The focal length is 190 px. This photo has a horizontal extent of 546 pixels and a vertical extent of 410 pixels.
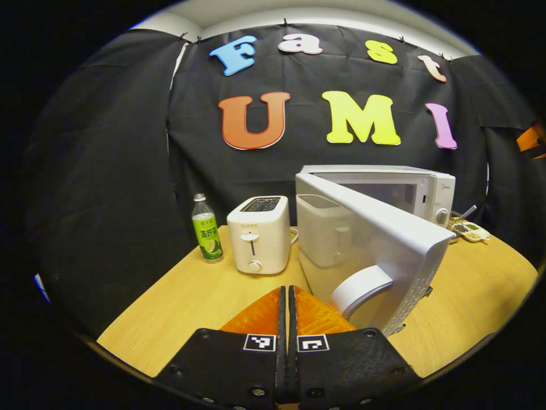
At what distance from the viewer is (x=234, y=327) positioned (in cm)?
8.0

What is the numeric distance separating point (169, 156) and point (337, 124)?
739 mm

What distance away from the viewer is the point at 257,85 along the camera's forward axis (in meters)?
0.634

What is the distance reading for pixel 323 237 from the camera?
22.9 centimetres

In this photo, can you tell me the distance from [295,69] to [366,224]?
2.842ft

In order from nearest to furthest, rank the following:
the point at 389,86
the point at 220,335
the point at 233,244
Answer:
the point at 220,335, the point at 233,244, the point at 389,86

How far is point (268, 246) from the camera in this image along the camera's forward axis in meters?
0.366

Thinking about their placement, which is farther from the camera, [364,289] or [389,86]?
[389,86]

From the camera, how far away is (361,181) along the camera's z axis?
34.7 cm

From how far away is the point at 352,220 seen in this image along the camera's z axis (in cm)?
14.8

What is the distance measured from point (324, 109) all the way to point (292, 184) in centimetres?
38.8

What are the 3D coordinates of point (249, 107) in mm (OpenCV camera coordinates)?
(-110, -457, 656)

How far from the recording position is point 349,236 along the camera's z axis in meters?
0.156

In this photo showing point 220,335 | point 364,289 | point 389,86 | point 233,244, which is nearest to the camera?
point 220,335

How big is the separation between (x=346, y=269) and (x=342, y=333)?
0.111 meters

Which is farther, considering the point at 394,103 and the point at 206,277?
the point at 394,103

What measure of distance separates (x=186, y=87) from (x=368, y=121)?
0.881m

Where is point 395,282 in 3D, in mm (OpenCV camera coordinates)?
(78, 58, 88)

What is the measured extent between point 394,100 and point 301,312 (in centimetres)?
95.9

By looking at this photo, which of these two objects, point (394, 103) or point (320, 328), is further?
point (394, 103)

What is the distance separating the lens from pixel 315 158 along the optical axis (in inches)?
26.71

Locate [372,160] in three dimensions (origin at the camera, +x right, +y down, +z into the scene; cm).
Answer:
(40.7, -21.3, 64.8)

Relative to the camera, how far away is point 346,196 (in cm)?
17.2
